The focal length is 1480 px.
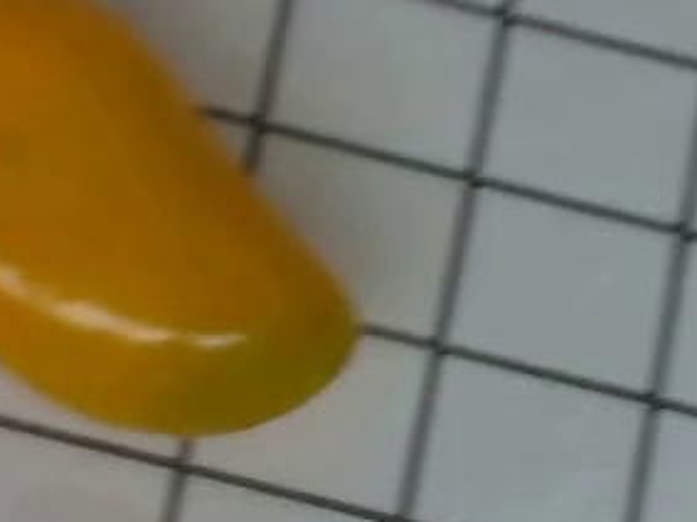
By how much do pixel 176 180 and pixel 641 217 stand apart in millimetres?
96

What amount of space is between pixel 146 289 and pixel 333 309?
3.8cm

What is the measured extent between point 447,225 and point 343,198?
0.072 ft

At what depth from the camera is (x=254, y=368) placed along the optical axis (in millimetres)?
289

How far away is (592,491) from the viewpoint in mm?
300

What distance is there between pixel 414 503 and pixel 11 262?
0.093m

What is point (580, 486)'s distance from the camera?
0.981 feet

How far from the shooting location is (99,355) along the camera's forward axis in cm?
28.4

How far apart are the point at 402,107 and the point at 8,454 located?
10.6cm

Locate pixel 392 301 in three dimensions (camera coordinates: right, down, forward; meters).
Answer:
(0.009, 0.008, 0.302)

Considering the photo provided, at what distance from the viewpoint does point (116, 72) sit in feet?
0.964

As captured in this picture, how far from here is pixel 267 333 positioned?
289mm

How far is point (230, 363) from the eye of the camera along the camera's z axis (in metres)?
0.287

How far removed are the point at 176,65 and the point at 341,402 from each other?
78mm

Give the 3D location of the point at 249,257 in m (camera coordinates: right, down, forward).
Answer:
(-0.019, -0.001, 0.291)

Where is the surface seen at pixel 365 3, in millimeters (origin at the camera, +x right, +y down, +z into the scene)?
(4, -52, 308)

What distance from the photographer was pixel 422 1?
1.015 feet

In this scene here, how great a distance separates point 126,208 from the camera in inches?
11.22
